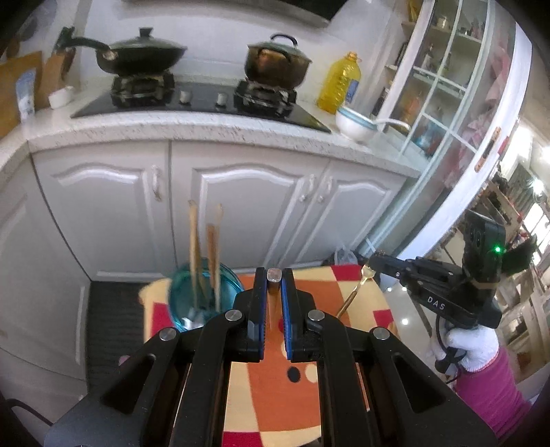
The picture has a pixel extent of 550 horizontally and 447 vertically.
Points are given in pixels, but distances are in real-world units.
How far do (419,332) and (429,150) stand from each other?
3.800 feet

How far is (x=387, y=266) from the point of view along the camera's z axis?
0.217 metres

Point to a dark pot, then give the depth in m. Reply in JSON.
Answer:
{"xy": [278, 62], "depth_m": 0.509}

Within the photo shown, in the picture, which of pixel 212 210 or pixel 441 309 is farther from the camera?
pixel 212 210

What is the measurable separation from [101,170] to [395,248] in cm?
142.9

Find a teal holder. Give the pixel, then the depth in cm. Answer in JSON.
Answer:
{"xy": [203, 296], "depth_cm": 32.7}

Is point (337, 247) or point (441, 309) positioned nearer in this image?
point (441, 309)

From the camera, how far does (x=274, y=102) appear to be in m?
0.653

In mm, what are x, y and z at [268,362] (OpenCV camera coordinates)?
(-7, 265, 347)

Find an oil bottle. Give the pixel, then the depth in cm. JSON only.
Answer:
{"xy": [340, 83], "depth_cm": 79.3}

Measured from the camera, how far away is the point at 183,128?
38.9 cm

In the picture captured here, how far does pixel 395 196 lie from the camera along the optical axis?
2.898 feet

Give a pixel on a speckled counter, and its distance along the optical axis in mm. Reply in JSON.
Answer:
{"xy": [206, 127], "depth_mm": 408}

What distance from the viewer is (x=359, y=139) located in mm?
603

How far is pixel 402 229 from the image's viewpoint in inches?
38.82

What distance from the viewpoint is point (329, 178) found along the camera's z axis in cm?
65.4

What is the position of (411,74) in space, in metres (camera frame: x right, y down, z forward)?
(0.691, -0.746, 0.677)

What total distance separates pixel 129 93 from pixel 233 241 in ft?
2.077

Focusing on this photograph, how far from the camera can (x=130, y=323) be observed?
2.236 feet

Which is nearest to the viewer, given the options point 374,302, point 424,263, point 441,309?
point 441,309

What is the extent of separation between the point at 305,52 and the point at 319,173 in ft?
2.256

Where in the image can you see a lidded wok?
(141,55)

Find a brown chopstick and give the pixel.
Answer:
(274,275)
